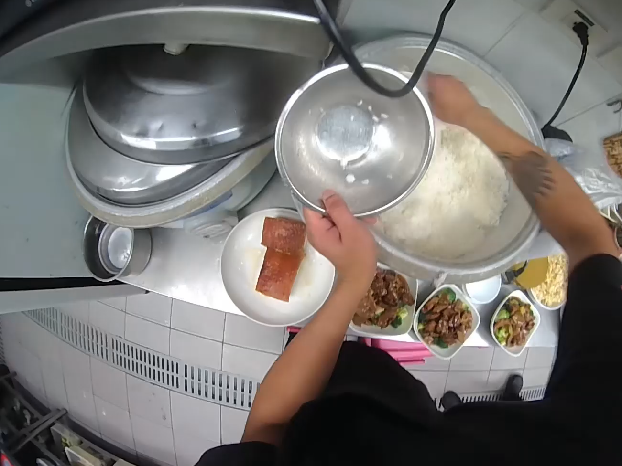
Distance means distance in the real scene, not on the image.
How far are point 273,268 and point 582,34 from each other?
27.87 inches

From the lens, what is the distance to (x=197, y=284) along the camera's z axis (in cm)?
64.4

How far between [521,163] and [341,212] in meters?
0.243

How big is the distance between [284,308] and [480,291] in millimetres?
441

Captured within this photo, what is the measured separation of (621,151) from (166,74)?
3.364 ft

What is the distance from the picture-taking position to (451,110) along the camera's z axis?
1.297ft

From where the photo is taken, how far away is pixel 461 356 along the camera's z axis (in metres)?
1.363

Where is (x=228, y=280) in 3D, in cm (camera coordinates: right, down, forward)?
(-16.9, 9.1, 57.1)

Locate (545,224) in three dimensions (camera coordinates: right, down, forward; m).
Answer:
(0.281, -0.013, 0.278)

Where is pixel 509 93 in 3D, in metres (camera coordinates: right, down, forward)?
(0.366, -0.284, 0.434)

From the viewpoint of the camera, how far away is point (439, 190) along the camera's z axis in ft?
1.729

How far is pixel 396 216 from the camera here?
0.463m

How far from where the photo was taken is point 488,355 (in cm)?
135.0

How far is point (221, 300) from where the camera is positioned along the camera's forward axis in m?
0.654

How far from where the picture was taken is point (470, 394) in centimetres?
135.3

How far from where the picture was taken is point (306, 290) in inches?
24.46

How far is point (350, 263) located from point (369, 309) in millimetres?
280
